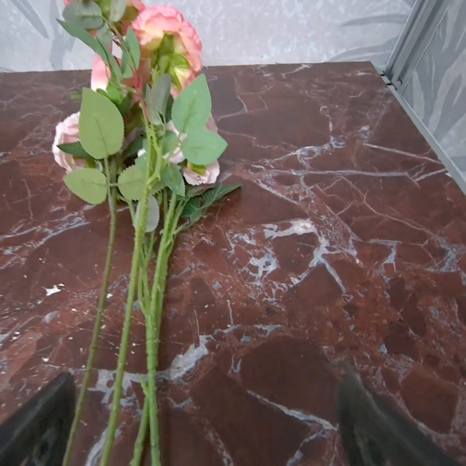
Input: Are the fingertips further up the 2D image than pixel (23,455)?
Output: yes
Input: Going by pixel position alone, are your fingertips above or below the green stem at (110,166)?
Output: below
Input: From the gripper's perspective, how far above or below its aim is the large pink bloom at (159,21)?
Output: up by 0.146 m
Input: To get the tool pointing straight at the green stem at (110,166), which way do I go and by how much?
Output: left by 0.093 m, then up by 0.030 m
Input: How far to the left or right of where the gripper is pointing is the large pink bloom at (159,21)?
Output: left by 0.045 m
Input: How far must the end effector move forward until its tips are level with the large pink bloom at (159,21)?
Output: 0.245 m
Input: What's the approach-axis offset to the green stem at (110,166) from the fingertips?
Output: 0.190 m
